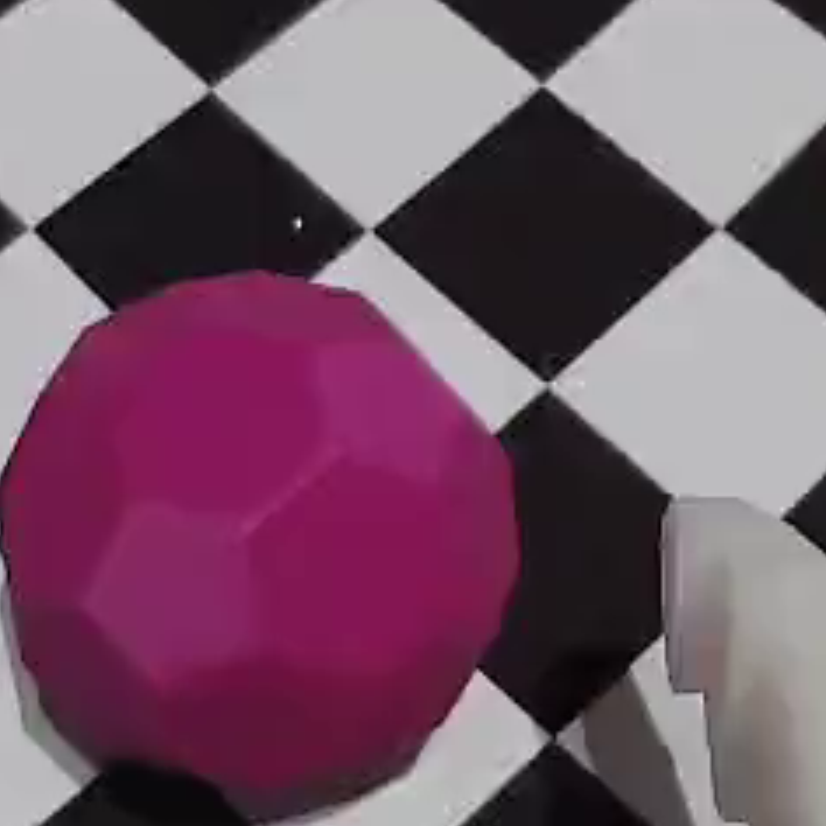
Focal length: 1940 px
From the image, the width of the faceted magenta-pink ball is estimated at 32 mm.
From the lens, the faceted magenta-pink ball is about 108 mm away.
